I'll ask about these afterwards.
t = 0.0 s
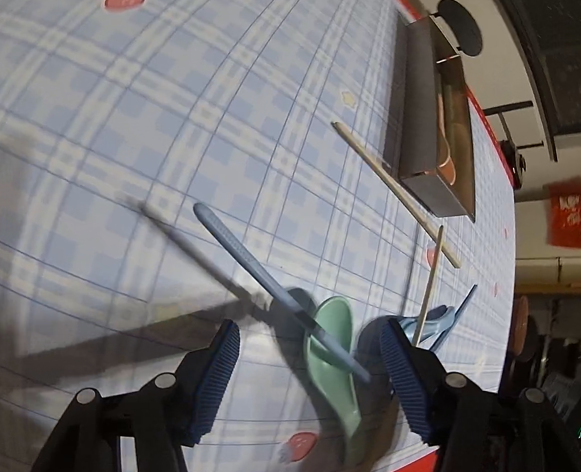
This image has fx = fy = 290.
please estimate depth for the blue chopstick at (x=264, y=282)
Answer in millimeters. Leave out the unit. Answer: 110
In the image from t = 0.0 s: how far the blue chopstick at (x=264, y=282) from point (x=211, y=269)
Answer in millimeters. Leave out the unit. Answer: 33
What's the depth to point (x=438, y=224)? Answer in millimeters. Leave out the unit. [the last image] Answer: 273
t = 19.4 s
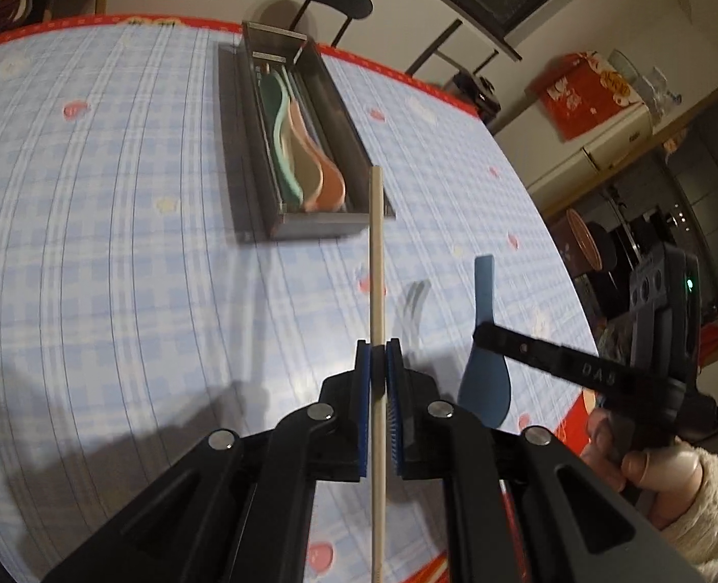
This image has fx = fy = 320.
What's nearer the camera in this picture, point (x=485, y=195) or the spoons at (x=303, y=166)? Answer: spoons at (x=303, y=166)
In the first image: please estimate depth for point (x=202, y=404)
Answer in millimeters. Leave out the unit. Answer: 71
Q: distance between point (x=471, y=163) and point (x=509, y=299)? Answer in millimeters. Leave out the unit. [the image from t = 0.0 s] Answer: 467
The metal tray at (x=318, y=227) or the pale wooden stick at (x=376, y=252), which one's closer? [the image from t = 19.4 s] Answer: pale wooden stick
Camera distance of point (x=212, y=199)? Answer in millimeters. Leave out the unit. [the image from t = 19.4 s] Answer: 202
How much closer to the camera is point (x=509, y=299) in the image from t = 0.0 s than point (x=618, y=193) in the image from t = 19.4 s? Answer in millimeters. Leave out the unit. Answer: 2110
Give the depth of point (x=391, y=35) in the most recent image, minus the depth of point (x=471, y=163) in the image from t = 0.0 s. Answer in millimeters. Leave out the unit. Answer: 768
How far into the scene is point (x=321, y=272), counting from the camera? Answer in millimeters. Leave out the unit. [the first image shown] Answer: 170
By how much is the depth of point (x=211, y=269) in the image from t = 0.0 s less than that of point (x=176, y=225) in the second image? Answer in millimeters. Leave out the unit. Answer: 50
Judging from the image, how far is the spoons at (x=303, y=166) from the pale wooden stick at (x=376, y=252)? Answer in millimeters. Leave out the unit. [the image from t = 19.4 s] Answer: 131
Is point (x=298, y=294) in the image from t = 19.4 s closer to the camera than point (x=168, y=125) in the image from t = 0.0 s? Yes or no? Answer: No.
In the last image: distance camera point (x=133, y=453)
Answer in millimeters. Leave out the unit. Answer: 118
